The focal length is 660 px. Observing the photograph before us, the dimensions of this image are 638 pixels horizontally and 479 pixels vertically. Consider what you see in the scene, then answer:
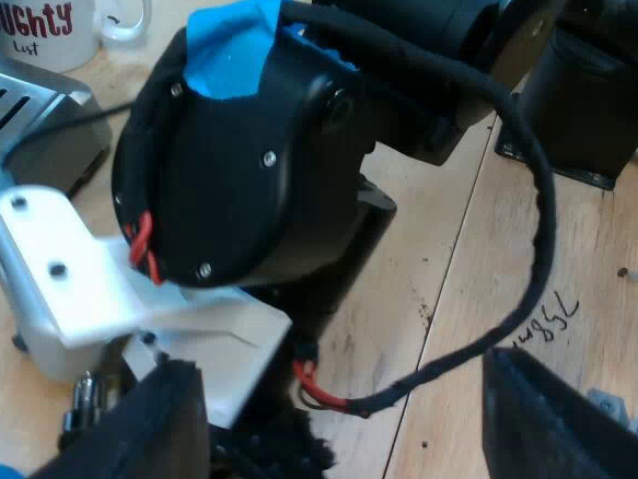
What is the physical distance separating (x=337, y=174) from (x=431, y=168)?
1.044 ft

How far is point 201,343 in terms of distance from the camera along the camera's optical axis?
0.805 ft

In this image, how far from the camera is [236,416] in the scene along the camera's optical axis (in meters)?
0.242

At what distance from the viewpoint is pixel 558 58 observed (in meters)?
0.453

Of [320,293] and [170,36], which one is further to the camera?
[170,36]

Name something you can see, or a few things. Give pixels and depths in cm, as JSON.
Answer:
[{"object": "coffee machine", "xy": [35, 86], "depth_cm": 42.2}, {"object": "white mug", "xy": [46, 21], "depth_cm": 48.3}]

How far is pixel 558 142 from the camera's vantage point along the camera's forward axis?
1.633 feet

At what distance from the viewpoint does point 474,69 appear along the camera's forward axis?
19.6 centimetres

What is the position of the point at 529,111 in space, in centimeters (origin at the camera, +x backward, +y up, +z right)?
(-50.1, 9.6, 15.8)

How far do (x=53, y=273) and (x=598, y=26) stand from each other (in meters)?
0.362

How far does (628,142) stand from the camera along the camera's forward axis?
1.590 feet

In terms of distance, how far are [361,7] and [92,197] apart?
0.965 ft

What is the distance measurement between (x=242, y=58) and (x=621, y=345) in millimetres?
337

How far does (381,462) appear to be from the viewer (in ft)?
1.165

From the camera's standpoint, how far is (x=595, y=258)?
1.523ft

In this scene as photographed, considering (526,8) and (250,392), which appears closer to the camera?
(526,8)

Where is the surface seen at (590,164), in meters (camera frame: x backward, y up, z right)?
(-0.508, 0.057, 0.207)

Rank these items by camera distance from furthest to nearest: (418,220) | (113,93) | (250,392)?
(113,93), (418,220), (250,392)
